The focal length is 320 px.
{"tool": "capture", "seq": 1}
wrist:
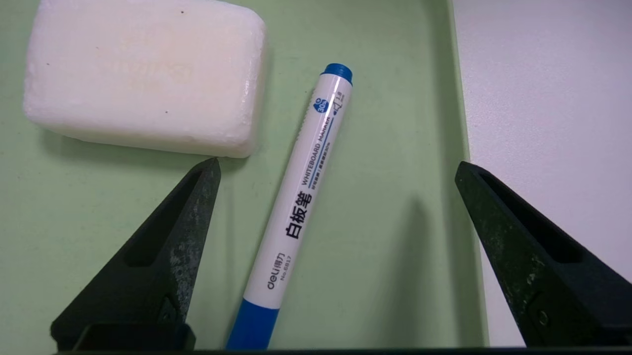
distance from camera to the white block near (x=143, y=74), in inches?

4.6

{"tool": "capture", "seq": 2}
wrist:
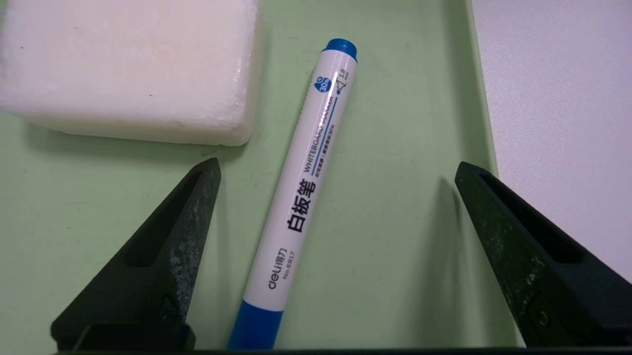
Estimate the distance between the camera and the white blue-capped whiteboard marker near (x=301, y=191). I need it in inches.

4.4

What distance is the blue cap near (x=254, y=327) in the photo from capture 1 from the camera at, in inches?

4.7

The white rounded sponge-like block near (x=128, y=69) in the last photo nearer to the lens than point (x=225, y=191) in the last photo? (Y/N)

Y

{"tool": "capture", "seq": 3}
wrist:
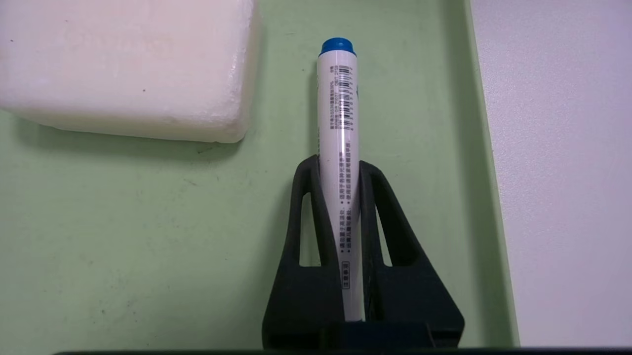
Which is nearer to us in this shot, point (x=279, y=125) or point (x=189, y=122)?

point (x=189, y=122)

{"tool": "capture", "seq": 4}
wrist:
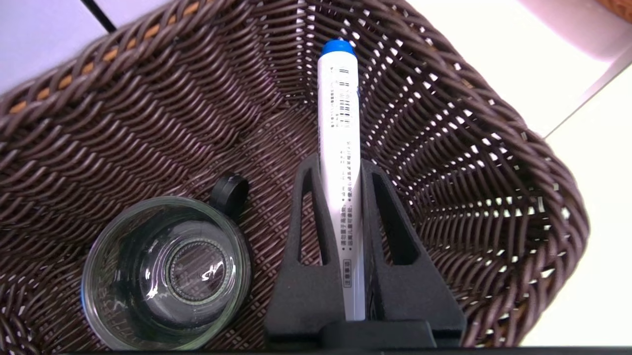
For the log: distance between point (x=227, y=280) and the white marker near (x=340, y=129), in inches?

4.5

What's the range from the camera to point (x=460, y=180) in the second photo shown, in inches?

4.9

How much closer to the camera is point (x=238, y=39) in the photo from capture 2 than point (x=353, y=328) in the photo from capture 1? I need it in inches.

1.0

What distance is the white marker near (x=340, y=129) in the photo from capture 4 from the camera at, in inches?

6.2

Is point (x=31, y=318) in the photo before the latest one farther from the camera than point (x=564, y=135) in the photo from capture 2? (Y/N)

N

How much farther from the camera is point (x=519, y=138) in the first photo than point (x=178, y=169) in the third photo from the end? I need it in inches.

1.2

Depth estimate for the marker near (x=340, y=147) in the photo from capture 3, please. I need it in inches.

4.4

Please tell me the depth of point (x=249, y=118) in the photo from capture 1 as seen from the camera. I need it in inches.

4.8

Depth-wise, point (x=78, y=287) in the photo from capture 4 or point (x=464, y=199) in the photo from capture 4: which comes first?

point (x=464, y=199) in the photo from capture 4

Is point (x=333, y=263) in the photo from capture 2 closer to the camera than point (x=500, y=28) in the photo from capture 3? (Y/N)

Y

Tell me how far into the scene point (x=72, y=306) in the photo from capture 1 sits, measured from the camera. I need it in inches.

2.5

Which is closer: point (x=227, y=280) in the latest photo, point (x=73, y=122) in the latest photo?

point (x=73, y=122) in the latest photo

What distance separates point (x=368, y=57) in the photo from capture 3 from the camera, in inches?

5.5

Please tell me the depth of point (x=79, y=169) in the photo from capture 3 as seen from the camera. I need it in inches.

4.9

